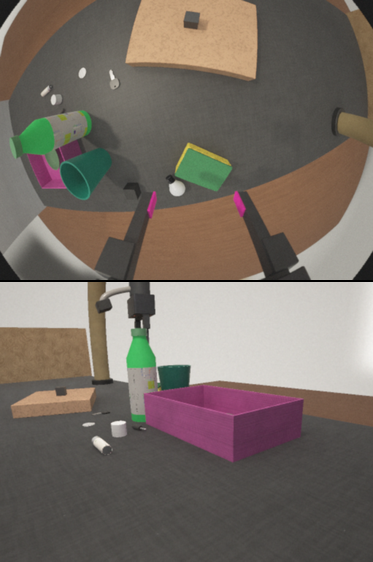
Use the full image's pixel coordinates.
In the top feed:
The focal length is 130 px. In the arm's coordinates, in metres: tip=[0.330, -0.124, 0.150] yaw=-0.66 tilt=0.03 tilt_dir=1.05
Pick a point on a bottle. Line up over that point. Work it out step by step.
Bottle: at (51, 133)
Going straight down, the gripper lands at: (192, 160)
Offset right in the picture ≈ -0.214 m
Offset up in the picture ≈ 0.063 m
Picture right, in the arm's axes = (cos(yaw), sin(yaw)) = (cos(-0.66), sin(-0.66)) = (0.790, -0.613)
Picture up, in the arm's axes = (-sin(yaw), cos(yaw)) = (0.613, 0.790)
Move = offset right * picture right + offset up * picture up = -0.214 * (0.790, -0.613) + 0.063 * (0.613, 0.790) = (-0.130, 0.181) m
Goal = tip + move = (0.330, -0.124) + (-0.130, 0.181) = (0.200, 0.057) m
Distance to move = sqrt((-0.130)^2 + 0.181^2) = 0.223 m
Lined up already (within 0.02 m)? 0.223 >= 0.02, so no
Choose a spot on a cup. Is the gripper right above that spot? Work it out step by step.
Cup: at (89, 170)
Going straight down, the gripper lands at: (192, 160)
Offset right in the picture ≈ -0.168 m
Offset up in the picture ≈ -0.005 m
Picture right, in the arm's axes = (cos(yaw), sin(yaw)) = (cos(-0.66), sin(-0.66)) = (0.790, -0.613)
Picture up, in the arm's axes = (-sin(yaw), cos(yaw)) = (0.613, 0.790)
Move = offset right * picture right + offset up * picture up = -0.168 * (0.790, -0.613) + (-0.005) * (0.613, 0.790) = (-0.136, 0.099) m
Goal = tip + move = (0.330, -0.124) + (-0.136, 0.099) = (0.194, -0.025) m
Distance to move = sqrt((-0.136)^2 + 0.099^2) = 0.168 m
Lined up (within 0.02 m)? 0.168 >= 0.02, so no
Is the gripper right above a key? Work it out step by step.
Key: at (113, 81)
Going straight down, the gripper lands at: (192, 160)
Offset right in the picture ≈ -0.148 m
Offset up in the picture ≈ 0.138 m
Picture right, in the arm's axes = (cos(yaw), sin(yaw)) = (cos(-0.66), sin(-0.66)) = (0.790, -0.613)
Picture up, in the arm's axes = (-sin(yaw), cos(yaw)) = (0.613, 0.790)
Move = offset right * picture right + offset up * picture up = -0.148 * (0.790, -0.613) + 0.138 * (0.613, 0.790) = (-0.032, 0.200) m
Goal = tip + move = (0.330, -0.124) + (-0.032, 0.200) = (0.298, 0.076) m
Distance to move = sqrt((-0.032)^2 + 0.200^2) = 0.203 m
Lined up (within 0.02 m)? 0.203 >= 0.02, so no
